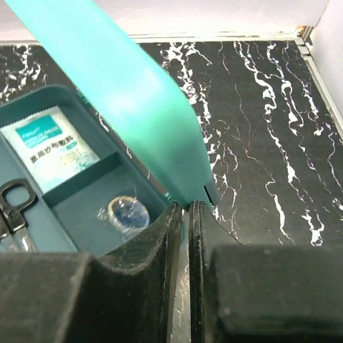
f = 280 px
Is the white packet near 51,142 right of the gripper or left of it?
left
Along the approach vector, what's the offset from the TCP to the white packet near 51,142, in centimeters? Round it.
roughly 12cm
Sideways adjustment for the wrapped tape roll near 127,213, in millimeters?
54mm left
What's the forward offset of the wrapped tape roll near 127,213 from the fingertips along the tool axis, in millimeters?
roughly 47mm
